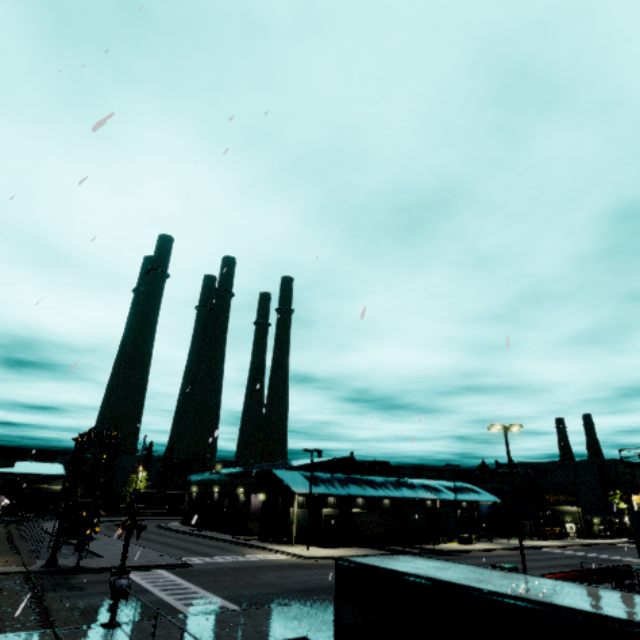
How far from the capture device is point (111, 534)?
60.0 m

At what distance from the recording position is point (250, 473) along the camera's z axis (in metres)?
61.1

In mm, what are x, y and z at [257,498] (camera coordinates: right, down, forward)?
(-8276, 23813, 59664)

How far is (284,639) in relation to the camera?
701 inches

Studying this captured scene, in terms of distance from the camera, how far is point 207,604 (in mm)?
24132

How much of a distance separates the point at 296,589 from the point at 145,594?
29.5 feet

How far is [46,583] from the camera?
2760 centimetres

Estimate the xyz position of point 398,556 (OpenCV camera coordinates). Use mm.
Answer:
(2338, 6930, 13156)

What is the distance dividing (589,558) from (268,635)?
161 feet

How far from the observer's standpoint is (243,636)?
17972 millimetres

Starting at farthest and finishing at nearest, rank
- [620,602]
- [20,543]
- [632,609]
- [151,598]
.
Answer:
[20,543] > [151,598] > [620,602] > [632,609]

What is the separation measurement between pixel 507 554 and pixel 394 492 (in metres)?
14.9

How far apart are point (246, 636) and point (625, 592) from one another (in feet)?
47.9

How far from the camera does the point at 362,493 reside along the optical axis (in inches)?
2231

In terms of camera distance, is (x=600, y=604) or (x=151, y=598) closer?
(x=600, y=604)

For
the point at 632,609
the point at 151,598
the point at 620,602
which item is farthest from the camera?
the point at 151,598

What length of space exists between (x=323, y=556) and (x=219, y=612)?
908 inches

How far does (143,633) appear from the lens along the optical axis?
58.7 ft

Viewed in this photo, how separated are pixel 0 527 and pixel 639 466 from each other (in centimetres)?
7342

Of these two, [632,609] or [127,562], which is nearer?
[632,609]

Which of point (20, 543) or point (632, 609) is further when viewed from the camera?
point (20, 543)

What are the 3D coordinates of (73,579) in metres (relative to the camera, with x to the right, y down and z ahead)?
(-15.76, 16.63, 29.27)

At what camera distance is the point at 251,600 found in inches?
999
